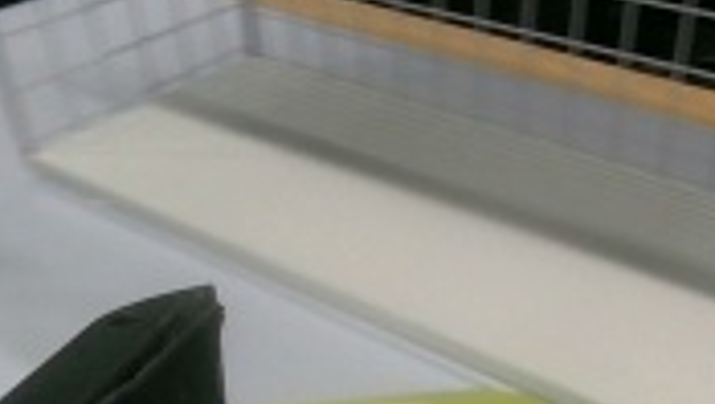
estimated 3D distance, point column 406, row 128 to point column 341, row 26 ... 0.16 metres.
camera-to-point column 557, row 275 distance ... 0.35 metres.
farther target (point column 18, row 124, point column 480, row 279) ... Point column 18, row 124.
